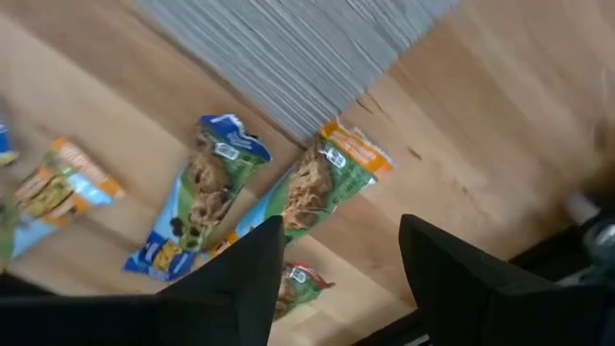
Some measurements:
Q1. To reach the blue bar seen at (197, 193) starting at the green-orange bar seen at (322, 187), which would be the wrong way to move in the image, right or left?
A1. right

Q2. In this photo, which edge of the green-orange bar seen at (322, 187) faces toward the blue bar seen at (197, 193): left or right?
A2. left

